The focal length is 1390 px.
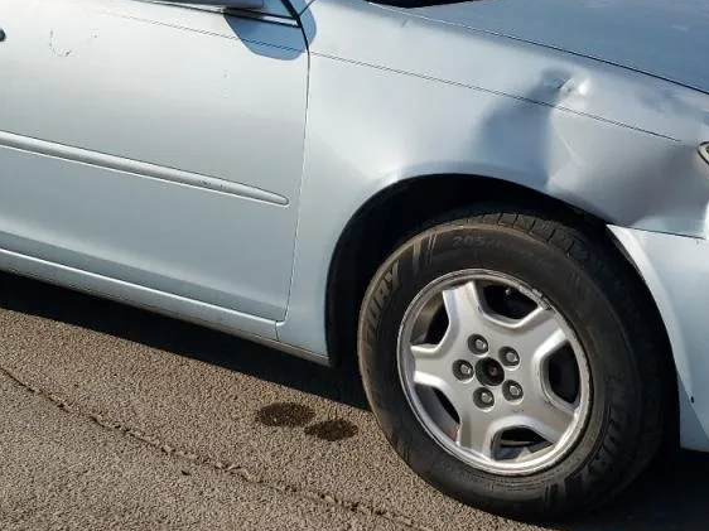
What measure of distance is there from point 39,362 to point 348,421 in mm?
986

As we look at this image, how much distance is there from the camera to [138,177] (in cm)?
353

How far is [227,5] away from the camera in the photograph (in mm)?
3286

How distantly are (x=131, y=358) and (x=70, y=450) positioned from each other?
63 cm

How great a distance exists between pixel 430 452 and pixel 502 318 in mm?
382

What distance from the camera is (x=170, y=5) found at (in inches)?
135

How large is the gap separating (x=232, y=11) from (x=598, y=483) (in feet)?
4.58

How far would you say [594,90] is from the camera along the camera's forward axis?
2938 mm

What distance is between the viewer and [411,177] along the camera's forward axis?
310 cm

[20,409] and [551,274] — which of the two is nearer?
[551,274]

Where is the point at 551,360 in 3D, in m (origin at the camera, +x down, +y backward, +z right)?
(0.21, -3.07, 0.43)

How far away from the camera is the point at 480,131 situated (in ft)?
9.90

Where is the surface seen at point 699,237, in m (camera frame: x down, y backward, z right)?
(-0.06, -2.83, 0.70)

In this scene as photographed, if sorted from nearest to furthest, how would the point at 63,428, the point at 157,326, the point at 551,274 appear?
the point at 551,274 < the point at 63,428 < the point at 157,326

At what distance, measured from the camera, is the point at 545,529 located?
3.17 meters

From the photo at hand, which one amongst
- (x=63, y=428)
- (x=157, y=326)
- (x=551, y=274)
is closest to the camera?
(x=551, y=274)

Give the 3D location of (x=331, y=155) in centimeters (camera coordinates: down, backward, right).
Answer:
(-25, -320, -5)

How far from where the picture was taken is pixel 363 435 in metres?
3.66

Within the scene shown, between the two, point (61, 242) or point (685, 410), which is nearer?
point (685, 410)

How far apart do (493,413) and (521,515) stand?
235mm

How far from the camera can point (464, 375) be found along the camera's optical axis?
10.4 feet

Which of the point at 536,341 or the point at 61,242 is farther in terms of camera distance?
the point at 61,242

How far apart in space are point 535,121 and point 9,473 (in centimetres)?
154
